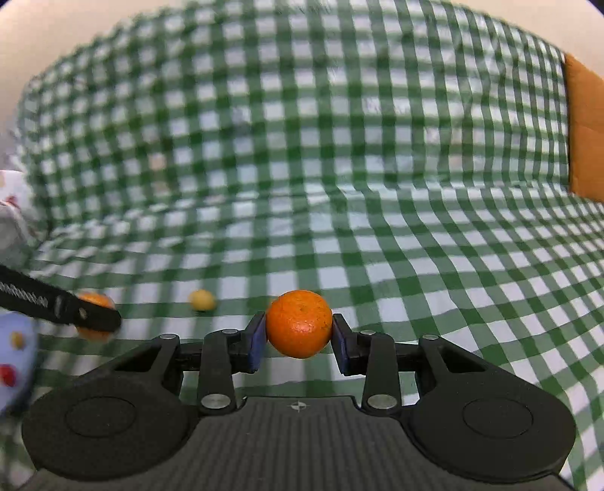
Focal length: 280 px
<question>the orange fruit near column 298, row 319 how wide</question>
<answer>2.9 centimetres</answer>
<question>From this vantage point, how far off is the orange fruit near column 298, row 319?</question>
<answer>11.6 centimetres</answer>
